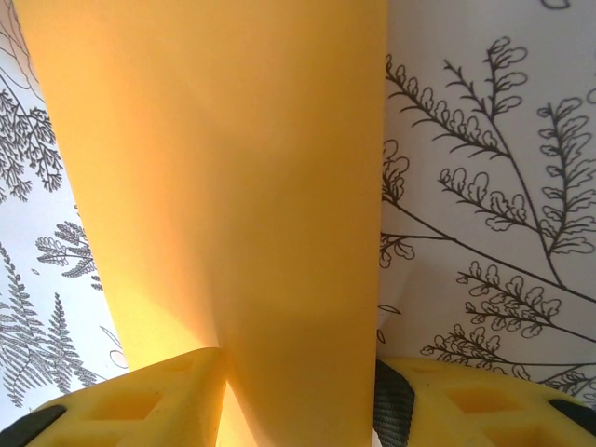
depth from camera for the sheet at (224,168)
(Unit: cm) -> 7.6cm
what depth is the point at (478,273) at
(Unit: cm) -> 7.0cm
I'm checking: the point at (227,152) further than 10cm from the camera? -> no
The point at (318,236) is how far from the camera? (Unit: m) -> 0.074m
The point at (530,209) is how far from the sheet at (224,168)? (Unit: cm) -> 5.8cm
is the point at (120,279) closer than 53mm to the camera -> no
